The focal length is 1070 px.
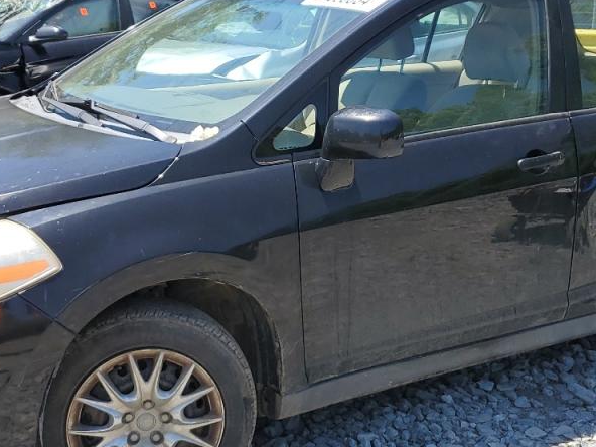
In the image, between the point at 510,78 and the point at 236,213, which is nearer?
the point at 236,213

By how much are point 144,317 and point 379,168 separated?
1.05 meters

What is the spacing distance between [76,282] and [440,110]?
1631 mm

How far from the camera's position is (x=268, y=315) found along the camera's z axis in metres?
3.70

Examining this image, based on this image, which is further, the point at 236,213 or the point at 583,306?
the point at 583,306

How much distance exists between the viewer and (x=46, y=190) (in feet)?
11.2

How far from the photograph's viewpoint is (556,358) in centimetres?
509

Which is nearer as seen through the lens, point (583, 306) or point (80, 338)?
point (80, 338)

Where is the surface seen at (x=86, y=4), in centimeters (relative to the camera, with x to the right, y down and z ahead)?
(-192, -198, 968)

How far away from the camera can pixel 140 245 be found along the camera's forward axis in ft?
11.1

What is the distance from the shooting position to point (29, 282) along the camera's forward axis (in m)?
3.22

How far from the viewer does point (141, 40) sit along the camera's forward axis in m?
4.70

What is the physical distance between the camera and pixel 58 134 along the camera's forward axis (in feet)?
12.8

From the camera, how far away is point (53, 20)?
9472 mm

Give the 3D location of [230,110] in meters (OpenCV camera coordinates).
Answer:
(-0.24, -0.40, 3.82)

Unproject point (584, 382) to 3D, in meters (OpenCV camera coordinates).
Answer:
(1.30, 0.72, 4.89)

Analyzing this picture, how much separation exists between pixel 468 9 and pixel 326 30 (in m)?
0.64

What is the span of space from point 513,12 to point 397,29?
65 centimetres

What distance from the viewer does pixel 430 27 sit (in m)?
4.16

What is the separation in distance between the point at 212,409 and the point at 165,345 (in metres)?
0.31

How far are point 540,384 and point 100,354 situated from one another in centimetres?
228
